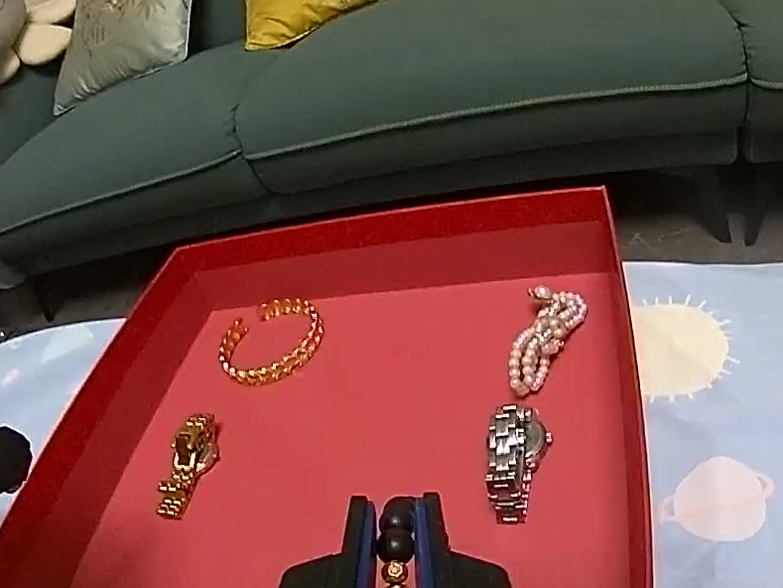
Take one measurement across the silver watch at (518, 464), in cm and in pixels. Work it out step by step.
Real span ~ 4.3 cm
Opposite edges: (517, 523), (520, 406)
Apparent span = sqrt((520 - 517)**2 + (523 - 406)**2) = 117 px
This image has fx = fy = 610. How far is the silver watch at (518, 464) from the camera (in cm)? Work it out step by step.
Distance = focal length * real span / apparent span = 610 * 4.3 / 117 = 22.4 cm
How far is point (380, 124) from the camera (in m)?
0.75
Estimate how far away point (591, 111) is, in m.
0.68
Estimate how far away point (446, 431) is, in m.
0.25
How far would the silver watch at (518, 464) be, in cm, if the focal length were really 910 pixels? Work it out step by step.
Distance = focal length * real span / apparent span = 910 * 4.3 / 117 = 33.4 cm
